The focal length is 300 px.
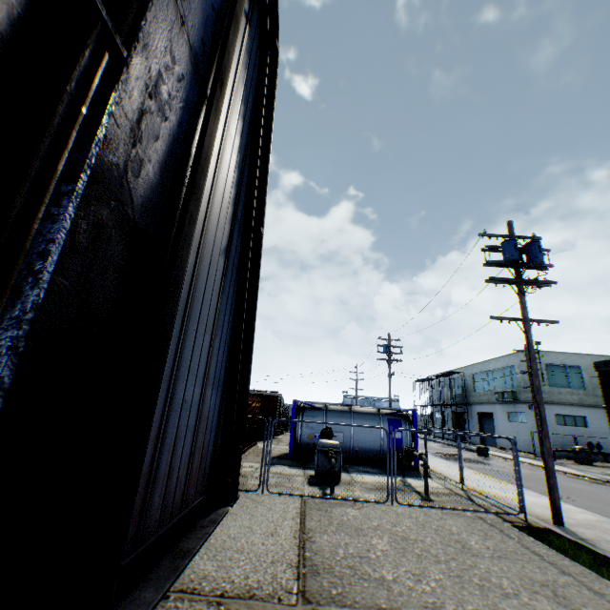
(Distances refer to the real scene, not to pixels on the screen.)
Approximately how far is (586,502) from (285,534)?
1448cm

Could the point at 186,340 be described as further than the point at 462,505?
No

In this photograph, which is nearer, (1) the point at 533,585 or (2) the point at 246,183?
(1) the point at 533,585

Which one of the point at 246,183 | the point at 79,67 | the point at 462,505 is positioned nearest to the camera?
the point at 79,67

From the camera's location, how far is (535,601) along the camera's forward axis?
372cm

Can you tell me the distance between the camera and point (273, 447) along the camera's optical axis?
2011 cm

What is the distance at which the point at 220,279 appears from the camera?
5.68 m

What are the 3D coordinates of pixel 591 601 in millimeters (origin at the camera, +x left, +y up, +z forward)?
(-3586, -3717, 3818)

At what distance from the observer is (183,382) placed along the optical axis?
4.31 metres

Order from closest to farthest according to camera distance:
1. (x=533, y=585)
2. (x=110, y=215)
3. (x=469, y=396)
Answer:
(x=110, y=215)
(x=533, y=585)
(x=469, y=396)

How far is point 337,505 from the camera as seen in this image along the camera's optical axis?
6.93m

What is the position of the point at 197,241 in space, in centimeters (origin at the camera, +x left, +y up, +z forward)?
(157, 93, 446)

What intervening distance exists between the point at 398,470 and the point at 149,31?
17578mm

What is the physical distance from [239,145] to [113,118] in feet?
13.9

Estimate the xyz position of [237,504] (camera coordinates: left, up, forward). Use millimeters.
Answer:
(1419, -4217, 6441)

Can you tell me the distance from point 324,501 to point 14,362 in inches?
288

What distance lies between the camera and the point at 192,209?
375cm

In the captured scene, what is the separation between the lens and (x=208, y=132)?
13.4 feet

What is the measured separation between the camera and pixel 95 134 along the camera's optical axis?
203cm

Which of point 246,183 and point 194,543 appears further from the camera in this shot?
point 246,183

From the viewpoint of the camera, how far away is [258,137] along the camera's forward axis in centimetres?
776

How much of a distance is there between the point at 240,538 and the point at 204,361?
2.83 m

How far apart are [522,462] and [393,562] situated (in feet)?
87.5
